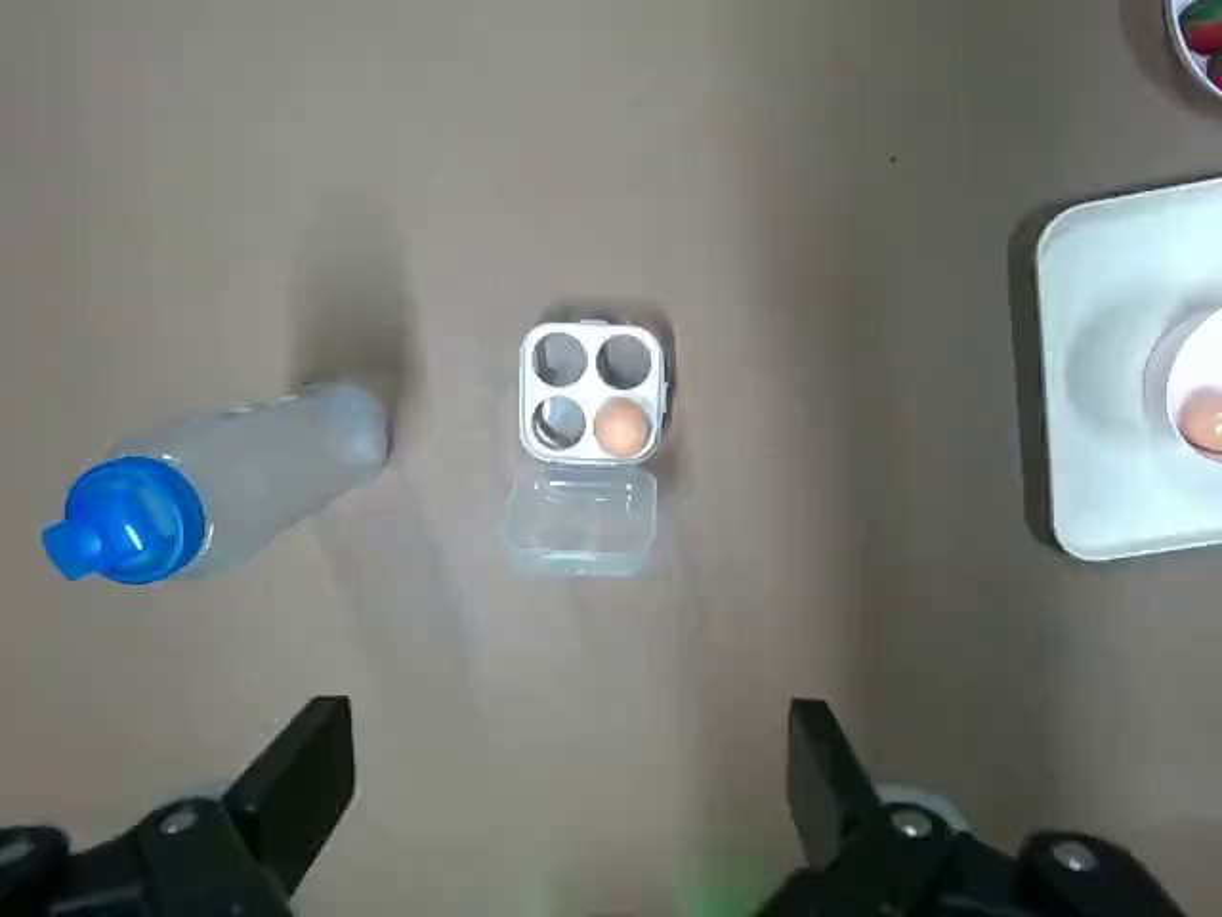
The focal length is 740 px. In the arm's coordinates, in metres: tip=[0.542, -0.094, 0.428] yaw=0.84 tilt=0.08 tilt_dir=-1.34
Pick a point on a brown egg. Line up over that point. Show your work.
Brown egg: at (621, 421)
Going straight down, the gripper lands at: (636, 437)
Gap right in the image ~ -0.011 m
Gap up in the image ~ 0.012 m
Image right, in the arm's axes = (cos(yaw), sin(yaw)) = (cos(0.84), sin(0.84)) = (0.667, 0.745)
Image up, in the arm's axes = (-sin(yaw), cos(yaw)) = (-0.745, 0.667)
Move = gap right * image right + gap up * image up = -0.011 * (0.667, 0.745) + 0.012 * (-0.745, 0.667) = (-0.016, 0.000) m
New position = tip + move = (0.542, -0.094) + (-0.016, 0.000) = (0.526, -0.094) m
Distance to move = sqrt((-0.016)**2 + 0.000**2) = 0.016 m
Lined up to begin with (within 0.02 m)? 0.016 < 0.02, so yes
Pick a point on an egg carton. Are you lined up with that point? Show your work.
Egg carton: at (579, 363)
Going straight down, the gripper lands at: (636, 437)
Gap right in the image ~ -0.043 m
Gap up in the image ~ 0.051 m
Image right, in the arm's axes = (cos(yaw), sin(yaw)) = (cos(0.84), sin(0.84)) = (0.667, 0.745)
Image up, in the arm's axes = (-sin(yaw), cos(yaw)) = (-0.745, 0.667)
Move = gap right * image right + gap up * image up = -0.043 * (0.667, 0.745) + 0.051 * (-0.745, 0.667) = (-0.067, 0.002) m
New position = tip + move = (0.542, -0.094) + (-0.067, 0.002) = (0.475, -0.092) m
Distance to move = sqrt((-0.067)**2 + 0.002**2) = 0.067 m
Lined up (within 0.02 m)? 0.067 >= 0.02, so no
